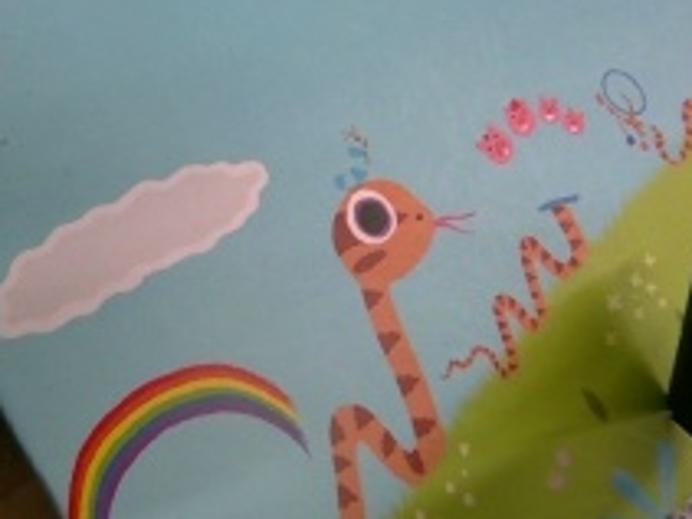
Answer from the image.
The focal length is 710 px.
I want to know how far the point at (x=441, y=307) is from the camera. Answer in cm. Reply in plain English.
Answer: The camera is 8.1cm from the point at (x=441, y=307).
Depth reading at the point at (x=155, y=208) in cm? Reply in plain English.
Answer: I'd say 6.8cm.
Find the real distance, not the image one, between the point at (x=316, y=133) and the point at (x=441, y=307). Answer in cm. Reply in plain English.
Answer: I get 2.4cm.
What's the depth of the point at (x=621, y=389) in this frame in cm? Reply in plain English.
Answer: Approximately 9.1cm.
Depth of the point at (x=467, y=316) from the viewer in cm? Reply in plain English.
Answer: Close to 8.2cm.
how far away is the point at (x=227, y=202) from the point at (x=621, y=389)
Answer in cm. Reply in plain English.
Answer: It comes to 5.3cm.
